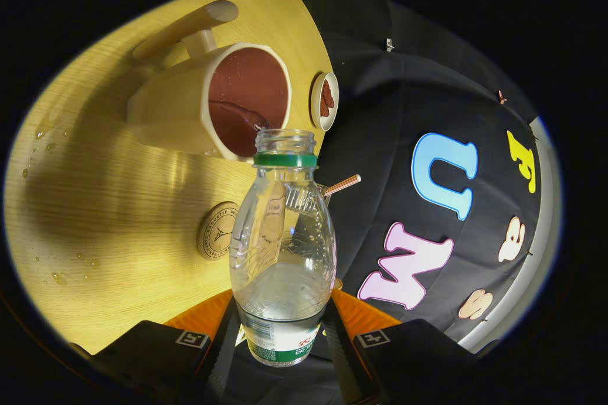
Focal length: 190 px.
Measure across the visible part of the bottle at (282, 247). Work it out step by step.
Actual size ≈ 5.6 cm
Opposite edges: (230, 247), (335, 247)
Size in the image = 335 − 230 = 105 px
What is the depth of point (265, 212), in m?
0.09
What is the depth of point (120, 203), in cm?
11.4
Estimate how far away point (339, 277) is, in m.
0.62
